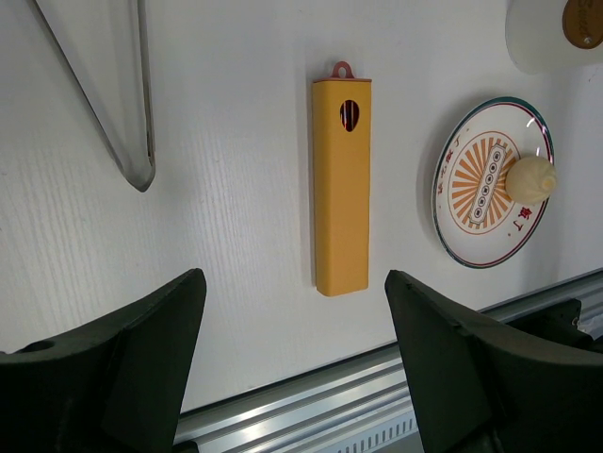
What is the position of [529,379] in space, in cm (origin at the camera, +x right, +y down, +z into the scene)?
(3.7, 2.5, 6.0)

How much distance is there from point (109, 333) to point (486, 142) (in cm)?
45.0

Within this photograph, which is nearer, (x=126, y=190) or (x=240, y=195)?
(x=126, y=190)

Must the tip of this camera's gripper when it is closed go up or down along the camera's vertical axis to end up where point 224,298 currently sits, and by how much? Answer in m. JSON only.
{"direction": "down", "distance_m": 0.044}

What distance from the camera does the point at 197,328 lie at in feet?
0.451

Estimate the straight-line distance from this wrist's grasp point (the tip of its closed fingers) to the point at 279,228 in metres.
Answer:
0.199

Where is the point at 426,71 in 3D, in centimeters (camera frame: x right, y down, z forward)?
(12.7, -16.3, 37.6)

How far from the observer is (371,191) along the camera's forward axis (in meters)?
0.380

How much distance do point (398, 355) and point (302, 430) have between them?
14.4 centimetres

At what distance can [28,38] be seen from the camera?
0.239 m

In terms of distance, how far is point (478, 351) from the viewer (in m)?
0.077

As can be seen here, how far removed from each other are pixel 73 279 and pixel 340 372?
290 mm

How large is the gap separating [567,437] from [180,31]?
314 millimetres

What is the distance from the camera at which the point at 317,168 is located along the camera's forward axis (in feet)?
1.103

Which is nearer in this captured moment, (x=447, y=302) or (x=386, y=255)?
(x=447, y=302)

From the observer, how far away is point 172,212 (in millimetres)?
302

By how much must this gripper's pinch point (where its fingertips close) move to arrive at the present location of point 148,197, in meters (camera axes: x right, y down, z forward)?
(-0.121, -0.045, 0.143)

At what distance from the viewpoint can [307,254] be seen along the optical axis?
365 mm

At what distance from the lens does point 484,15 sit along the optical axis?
39.1 cm

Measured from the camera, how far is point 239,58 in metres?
0.297

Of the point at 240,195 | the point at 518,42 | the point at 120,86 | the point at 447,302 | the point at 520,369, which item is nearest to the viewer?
the point at 520,369

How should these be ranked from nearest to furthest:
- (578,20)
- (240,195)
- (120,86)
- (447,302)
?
1. (447,302)
2. (120,86)
3. (240,195)
4. (578,20)

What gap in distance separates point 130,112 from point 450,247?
0.355 metres

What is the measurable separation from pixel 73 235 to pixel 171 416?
0.717ft

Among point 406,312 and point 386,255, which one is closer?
point 406,312

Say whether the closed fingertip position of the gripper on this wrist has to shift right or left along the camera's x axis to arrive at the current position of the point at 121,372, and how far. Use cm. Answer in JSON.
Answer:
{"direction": "left", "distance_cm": 3.7}

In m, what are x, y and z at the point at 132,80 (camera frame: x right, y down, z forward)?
(-0.126, -0.110, 0.269)
